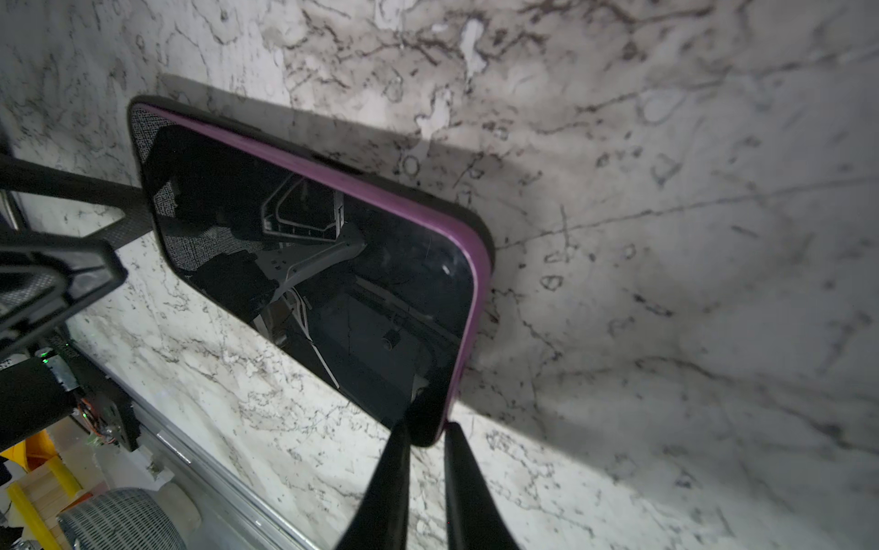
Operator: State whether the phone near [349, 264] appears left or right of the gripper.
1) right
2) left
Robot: 2
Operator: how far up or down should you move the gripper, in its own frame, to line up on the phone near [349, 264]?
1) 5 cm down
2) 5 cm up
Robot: 2
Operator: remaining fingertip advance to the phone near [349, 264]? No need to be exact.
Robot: 2 cm
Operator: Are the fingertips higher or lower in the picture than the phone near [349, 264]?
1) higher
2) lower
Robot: 2
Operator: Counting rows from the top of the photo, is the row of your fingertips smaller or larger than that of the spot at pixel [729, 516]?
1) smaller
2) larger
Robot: 1
